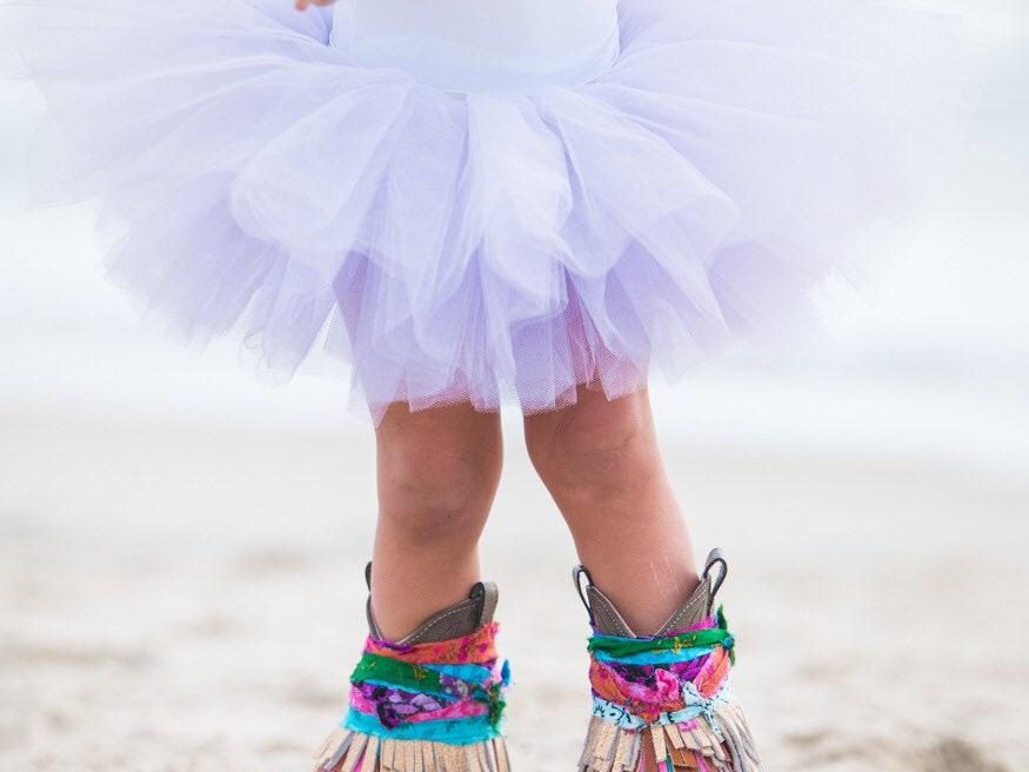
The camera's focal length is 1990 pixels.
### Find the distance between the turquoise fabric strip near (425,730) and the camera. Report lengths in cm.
About 114.0 cm from the camera.

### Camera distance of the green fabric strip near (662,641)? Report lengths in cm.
Maybe 110.2 cm.

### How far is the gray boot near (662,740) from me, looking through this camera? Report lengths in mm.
Roughly 1100 mm.

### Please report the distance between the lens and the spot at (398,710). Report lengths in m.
1.138 m.

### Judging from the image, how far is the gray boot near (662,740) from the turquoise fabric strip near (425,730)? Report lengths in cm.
My estimate is 14.1 cm.

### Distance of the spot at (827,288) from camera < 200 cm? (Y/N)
Y.

